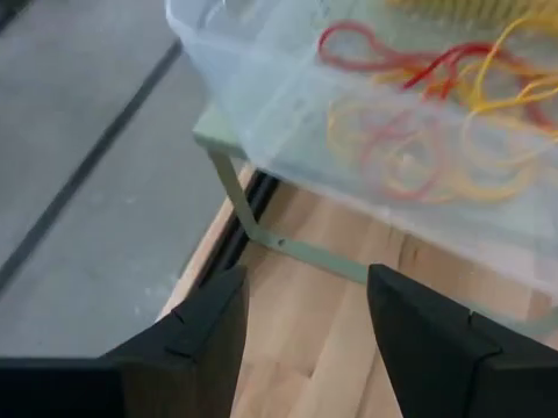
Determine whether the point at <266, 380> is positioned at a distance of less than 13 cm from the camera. No
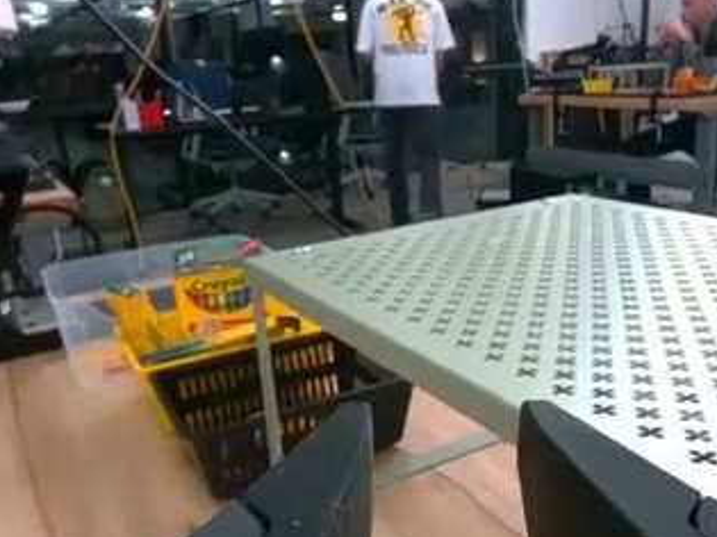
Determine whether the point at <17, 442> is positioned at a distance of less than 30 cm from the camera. No
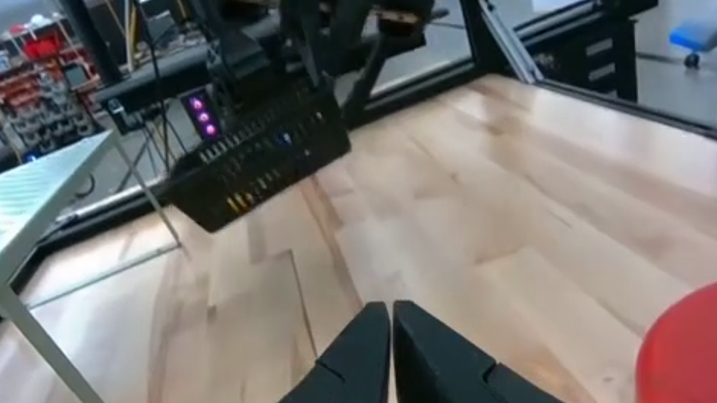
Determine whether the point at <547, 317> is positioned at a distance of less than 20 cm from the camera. No
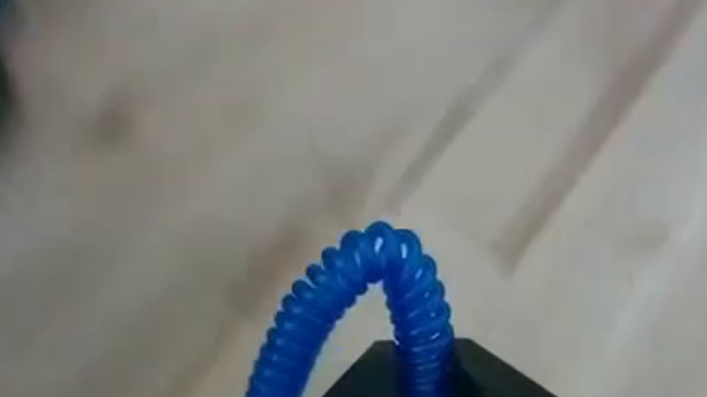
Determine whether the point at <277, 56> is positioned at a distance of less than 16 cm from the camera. No
